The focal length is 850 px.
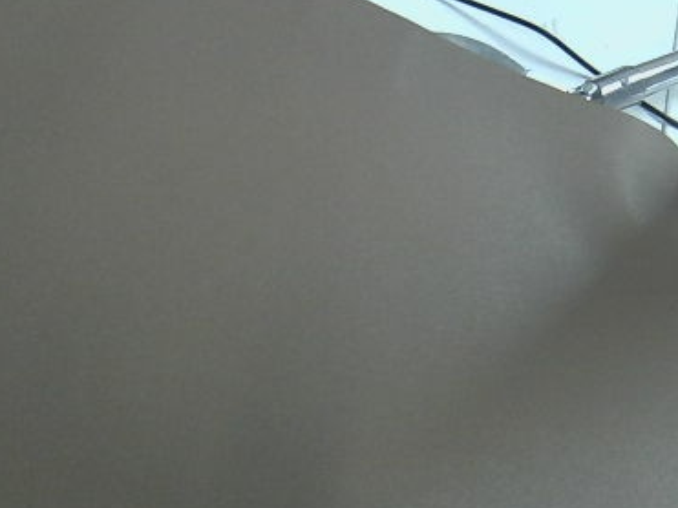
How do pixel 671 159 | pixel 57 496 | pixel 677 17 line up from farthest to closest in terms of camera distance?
1. pixel 677 17
2. pixel 671 159
3. pixel 57 496

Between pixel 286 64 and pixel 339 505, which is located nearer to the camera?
pixel 339 505

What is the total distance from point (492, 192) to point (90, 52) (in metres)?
0.141

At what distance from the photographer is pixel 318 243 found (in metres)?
0.266

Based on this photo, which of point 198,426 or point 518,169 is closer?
point 198,426

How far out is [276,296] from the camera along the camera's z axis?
253 millimetres

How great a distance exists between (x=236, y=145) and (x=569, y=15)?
0.332m

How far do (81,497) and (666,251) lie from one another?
217mm

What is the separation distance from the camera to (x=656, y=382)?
0.277m

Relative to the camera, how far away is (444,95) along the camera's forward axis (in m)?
0.315

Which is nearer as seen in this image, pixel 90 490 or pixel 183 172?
pixel 90 490

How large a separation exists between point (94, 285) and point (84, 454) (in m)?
0.048

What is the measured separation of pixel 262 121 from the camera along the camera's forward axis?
0.284 metres

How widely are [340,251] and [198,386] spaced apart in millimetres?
65

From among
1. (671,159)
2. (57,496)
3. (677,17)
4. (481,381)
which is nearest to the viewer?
(57,496)

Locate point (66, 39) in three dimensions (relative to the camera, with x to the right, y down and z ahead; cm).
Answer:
(-8.6, -6.8, 27.8)

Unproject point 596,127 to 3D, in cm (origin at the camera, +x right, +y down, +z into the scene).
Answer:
(9.9, -4.9, 32.9)

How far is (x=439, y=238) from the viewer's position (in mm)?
281

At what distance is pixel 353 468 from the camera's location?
0.762ft

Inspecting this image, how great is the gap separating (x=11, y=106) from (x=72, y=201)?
0.120 ft

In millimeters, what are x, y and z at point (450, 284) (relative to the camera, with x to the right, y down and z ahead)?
(36, 10, 273)

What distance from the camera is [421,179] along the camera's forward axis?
0.292 m

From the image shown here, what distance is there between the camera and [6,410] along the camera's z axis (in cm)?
21.4
